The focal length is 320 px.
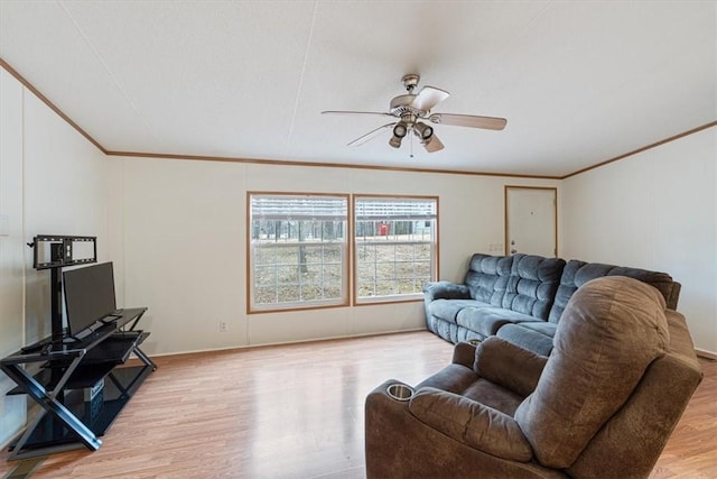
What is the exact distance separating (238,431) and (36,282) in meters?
1.83

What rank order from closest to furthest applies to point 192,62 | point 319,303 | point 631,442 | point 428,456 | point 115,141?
point 631,442, point 428,456, point 192,62, point 115,141, point 319,303

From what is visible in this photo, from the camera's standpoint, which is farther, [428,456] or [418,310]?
[418,310]

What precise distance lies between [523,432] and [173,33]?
2548mm

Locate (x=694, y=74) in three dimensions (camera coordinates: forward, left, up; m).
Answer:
(2.54, -2.66, 1.31)

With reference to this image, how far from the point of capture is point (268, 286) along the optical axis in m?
4.06

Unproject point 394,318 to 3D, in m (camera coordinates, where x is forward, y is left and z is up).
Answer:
(4.48, -0.51, -1.10)

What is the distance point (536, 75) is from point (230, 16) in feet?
6.95

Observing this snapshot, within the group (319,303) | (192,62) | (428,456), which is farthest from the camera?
(319,303)

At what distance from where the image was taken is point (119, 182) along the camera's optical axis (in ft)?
11.5

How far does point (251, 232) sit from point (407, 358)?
237 cm

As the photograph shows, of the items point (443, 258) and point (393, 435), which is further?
point (443, 258)

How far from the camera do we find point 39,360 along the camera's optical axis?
192 cm

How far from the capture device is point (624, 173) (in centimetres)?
437

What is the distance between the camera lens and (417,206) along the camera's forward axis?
15.5 feet

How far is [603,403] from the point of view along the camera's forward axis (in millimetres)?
1008

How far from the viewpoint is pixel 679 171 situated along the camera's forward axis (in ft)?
12.3

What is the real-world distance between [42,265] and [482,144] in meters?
4.09

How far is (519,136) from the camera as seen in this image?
3.53 metres

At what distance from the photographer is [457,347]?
222cm

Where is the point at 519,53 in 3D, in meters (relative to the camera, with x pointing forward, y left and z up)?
(2.09, -1.05, 1.22)

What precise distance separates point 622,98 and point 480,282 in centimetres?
250
